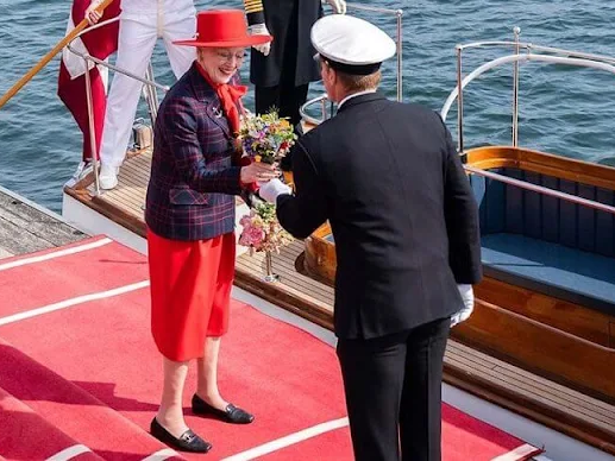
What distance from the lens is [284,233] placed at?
15.5ft

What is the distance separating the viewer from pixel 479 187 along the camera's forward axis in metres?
5.60

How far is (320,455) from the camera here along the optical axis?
4.29m

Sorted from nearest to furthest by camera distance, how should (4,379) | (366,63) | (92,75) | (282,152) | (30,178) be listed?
(366,63) → (282,152) → (4,379) → (92,75) → (30,178)

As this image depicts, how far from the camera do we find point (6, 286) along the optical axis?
5.71 meters

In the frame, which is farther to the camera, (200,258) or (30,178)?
(30,178)

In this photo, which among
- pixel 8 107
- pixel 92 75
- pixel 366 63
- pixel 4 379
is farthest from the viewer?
pixel 8 107

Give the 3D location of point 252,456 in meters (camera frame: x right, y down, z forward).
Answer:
(-0.18, 0.76, 4.28)

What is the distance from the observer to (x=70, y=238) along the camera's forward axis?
20.8 feet

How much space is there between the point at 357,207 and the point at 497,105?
28.4 ft

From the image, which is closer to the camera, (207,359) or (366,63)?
(366,63)

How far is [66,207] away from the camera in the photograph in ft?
21.6

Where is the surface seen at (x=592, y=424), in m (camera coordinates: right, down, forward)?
(0.96, 0.65, 4.28)

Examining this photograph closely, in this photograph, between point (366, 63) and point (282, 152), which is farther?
point (282, 152)

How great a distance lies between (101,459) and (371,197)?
1295mm

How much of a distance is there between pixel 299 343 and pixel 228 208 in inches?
48.0

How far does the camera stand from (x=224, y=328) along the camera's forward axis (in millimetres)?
4245

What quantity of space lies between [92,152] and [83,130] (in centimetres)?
30

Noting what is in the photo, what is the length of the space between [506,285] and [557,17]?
385 inches

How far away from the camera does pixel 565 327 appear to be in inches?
190

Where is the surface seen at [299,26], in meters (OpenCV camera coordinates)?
(-0.04, -0.96, 6.00)

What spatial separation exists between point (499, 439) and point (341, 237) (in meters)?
1.49

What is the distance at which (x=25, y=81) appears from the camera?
6.44 meters
